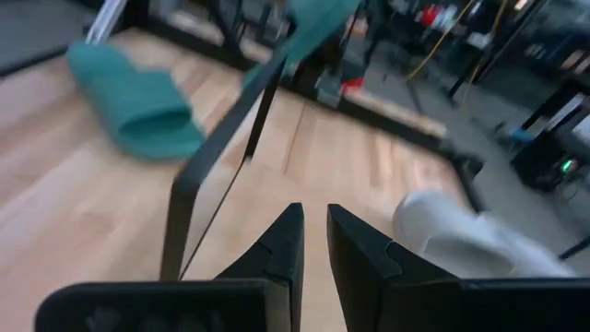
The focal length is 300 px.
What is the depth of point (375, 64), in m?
4.222
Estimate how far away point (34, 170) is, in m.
0.296
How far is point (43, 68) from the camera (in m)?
0.413
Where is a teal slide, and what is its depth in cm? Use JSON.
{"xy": [142, 107], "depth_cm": 34.9}
